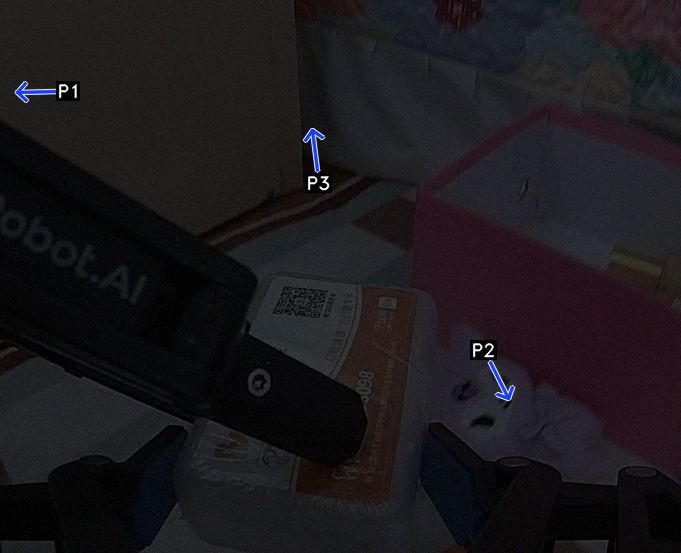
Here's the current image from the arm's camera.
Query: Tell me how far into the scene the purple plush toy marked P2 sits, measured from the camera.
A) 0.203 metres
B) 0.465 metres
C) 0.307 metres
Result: C
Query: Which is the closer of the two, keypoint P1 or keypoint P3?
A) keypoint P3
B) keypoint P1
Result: B
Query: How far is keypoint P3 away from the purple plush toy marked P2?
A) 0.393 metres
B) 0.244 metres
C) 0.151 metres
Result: A
